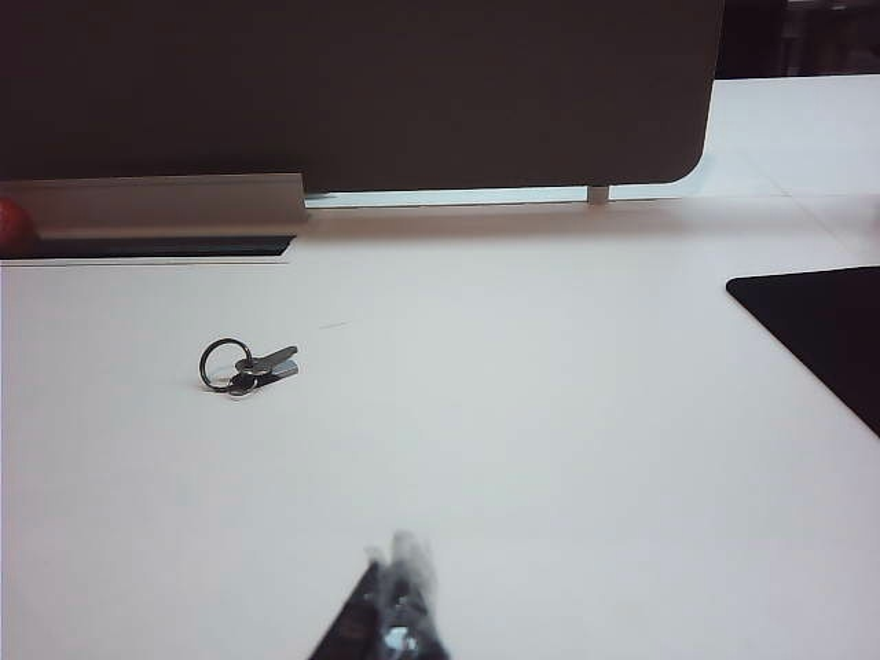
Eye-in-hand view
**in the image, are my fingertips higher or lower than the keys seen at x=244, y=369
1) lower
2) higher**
1)

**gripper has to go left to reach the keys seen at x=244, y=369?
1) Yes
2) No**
1)

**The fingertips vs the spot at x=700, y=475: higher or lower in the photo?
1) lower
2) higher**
1)

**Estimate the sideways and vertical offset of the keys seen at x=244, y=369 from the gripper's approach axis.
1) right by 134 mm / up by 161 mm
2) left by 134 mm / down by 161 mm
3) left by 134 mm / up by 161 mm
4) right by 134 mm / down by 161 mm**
2)

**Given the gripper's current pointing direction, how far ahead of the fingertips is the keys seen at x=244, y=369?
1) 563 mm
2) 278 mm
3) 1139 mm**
2)

